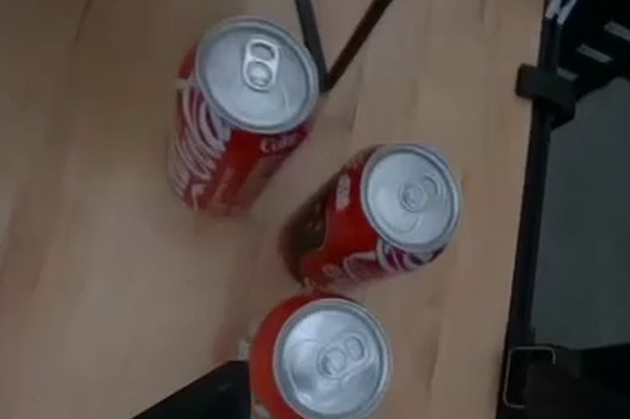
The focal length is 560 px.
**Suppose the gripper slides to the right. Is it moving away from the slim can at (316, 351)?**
yes

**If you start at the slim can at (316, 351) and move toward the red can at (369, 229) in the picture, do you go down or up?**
up

